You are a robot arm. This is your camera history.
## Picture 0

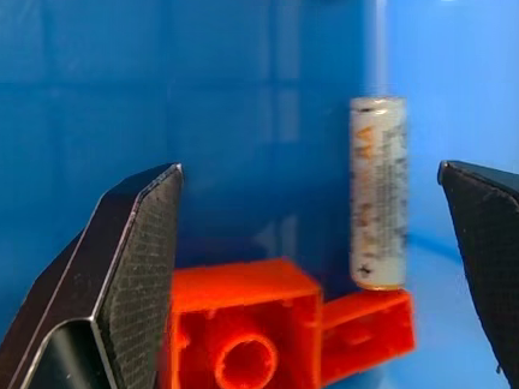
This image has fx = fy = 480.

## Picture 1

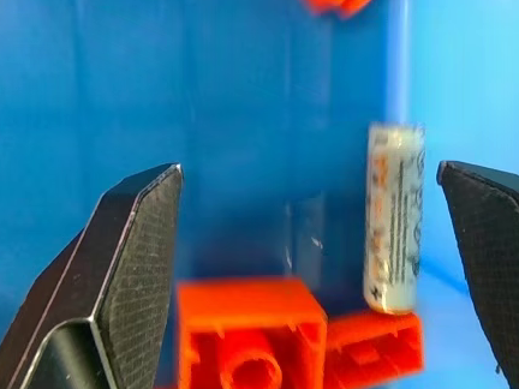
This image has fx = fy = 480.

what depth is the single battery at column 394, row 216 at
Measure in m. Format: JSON {"answer_m": 0.121}
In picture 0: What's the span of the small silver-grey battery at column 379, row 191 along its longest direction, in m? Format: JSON {"answer_m": 0.048}
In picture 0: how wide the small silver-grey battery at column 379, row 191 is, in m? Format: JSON {"answer_m": 0.014}
